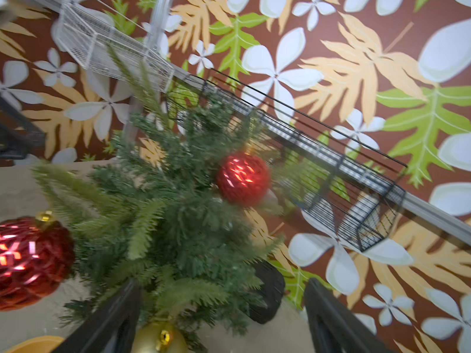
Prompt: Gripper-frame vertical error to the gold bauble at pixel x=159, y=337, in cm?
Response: down: 8.8

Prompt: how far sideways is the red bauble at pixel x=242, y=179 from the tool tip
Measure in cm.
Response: right: 1.7

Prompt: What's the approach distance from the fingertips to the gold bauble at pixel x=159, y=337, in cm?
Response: 2.3

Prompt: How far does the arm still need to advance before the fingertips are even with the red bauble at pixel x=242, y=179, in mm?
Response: 101

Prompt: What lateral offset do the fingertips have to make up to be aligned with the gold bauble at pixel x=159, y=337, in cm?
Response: left: 5.0

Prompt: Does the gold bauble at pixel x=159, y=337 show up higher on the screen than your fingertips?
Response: no

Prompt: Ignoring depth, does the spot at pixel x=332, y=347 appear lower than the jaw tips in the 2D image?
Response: yes

